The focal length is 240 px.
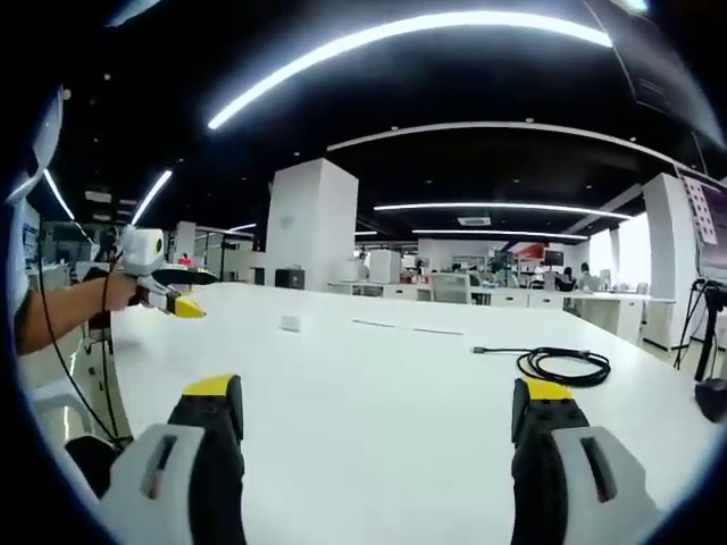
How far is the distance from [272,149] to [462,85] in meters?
2.796

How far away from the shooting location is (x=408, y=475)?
0.122 metres

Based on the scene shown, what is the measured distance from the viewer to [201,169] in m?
3.207

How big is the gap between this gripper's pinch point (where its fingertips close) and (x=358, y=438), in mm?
92

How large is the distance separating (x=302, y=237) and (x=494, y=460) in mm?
3483

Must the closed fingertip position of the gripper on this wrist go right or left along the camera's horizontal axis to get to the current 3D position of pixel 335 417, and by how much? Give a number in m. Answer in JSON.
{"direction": "left", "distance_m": 0.050}

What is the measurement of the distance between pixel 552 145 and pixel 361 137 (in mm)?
2769

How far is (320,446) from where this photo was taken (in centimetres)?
15.0

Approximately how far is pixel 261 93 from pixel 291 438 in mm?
2608

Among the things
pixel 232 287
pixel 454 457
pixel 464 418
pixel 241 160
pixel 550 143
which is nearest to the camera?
pixel 454 457

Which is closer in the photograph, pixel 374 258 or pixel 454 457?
pixel 454 457

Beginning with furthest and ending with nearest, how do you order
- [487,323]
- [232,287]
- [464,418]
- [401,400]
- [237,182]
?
[237,182] > [232,287] > [487,323] > [401,400] > [464,418]

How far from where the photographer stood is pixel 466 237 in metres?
5.635

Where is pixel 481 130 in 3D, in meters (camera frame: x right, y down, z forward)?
(1.372, -1.939, 2.494)

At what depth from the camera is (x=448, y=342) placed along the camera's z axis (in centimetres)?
46.8

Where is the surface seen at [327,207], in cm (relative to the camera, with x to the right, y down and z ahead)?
(-73.4, -105.6, 344.2)

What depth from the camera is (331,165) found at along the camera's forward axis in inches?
135.76

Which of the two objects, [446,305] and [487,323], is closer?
[487,323]

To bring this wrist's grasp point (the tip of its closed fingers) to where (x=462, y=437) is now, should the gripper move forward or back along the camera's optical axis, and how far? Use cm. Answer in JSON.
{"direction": "forward", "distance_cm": 3.5}

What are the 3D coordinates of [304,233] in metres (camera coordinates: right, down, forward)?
(-1.035, -0.638, 3.320)

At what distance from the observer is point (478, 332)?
548mm

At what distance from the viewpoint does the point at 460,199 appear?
15.999ft

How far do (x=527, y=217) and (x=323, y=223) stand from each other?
4834 millimetres

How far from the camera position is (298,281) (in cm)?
312.2

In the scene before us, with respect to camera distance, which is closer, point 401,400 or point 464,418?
point 464,418

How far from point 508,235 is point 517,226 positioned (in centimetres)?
38.5

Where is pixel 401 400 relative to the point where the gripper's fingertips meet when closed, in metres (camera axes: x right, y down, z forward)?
(0.016, 0.079, 0.109)
